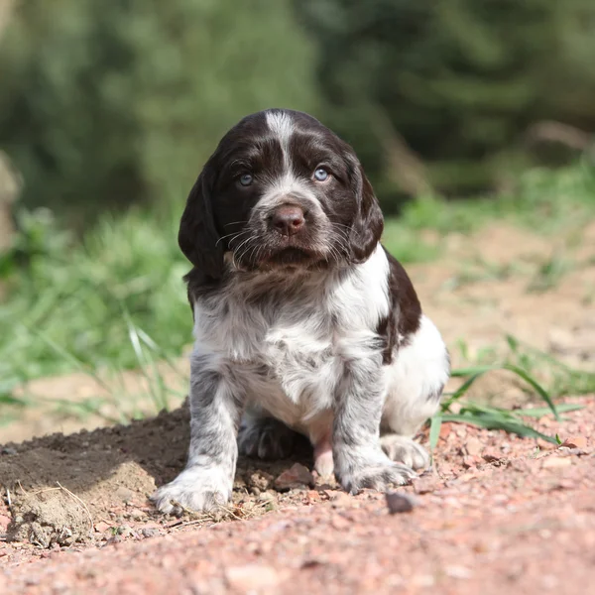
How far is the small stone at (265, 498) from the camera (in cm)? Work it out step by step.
Opposite edges: (257, 498), (277, 499)
Real size: about 8.9 cm
Size in the image = sqrt((277 - 257)^2 + (499 - 498)^2) = 20 px
Focal length: about 910 px
Depth = focal length * real size / size in the image = 910 * 8.9 / 20 = 404.9 cm
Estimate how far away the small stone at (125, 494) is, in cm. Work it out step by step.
Opposite edges: (114, 494), (133, 494)
Real size: about 8.7 cm
Size in the image = 133 - 114 = 19 px
Depth = focal length * real size / size in the image = 910 * 8.7 / 19 = 416.7 cm
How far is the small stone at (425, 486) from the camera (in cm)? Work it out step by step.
Opposite edges: (413, 487), (440, 481)
Real size: about 10.2 cm
Size in the image = sqrt((440 - 413)^2 + (487 - 481)^2) = 28 px
Depth = focal length * real size / size in the image = 910 * 10.2 / 28 = 331.5 cm
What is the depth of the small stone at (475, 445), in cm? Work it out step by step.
Opposite edges: (464, 446), (483, 446)
Real size: about 9.4 cm
Size in the image = 483 - 464 = 19 px
Depth = focal length * real size / size in the image = 910 * 9.4 / 19 = 450.2 cm
